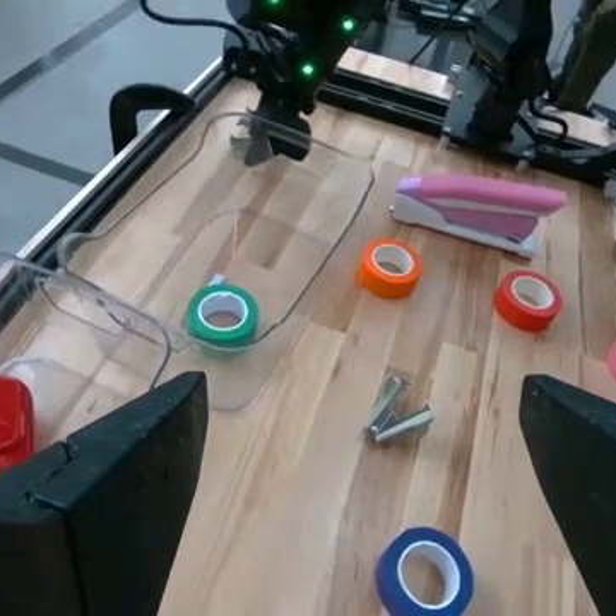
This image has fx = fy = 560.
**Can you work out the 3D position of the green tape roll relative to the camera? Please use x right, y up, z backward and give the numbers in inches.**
[-3.4, 0.5, -19.3]

